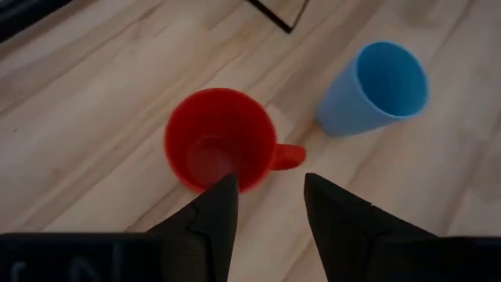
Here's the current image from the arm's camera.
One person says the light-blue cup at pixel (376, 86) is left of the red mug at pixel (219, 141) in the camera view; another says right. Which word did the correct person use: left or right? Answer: right
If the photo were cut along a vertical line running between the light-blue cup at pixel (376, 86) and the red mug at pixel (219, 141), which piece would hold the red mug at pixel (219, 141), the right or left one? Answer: left
